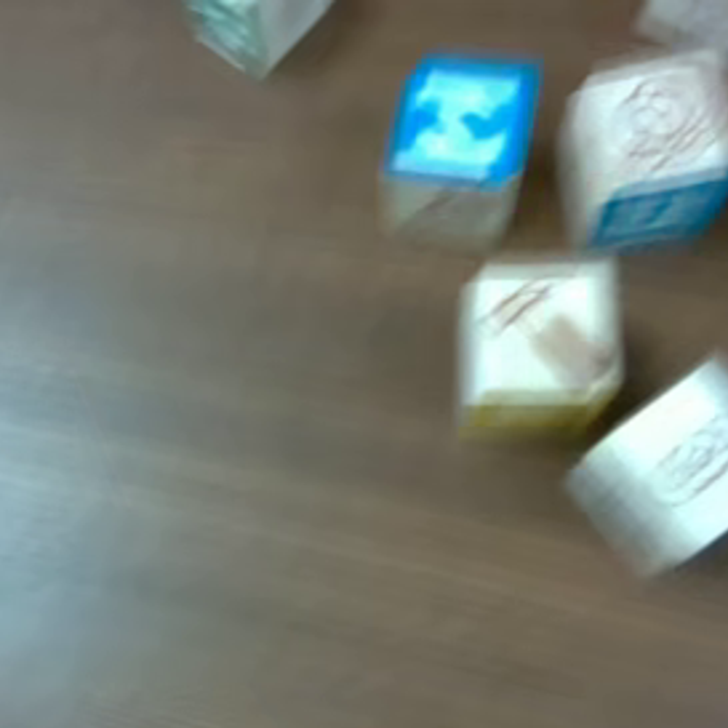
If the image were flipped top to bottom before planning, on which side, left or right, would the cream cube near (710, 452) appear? Right
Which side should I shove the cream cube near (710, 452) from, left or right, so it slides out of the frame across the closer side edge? Left
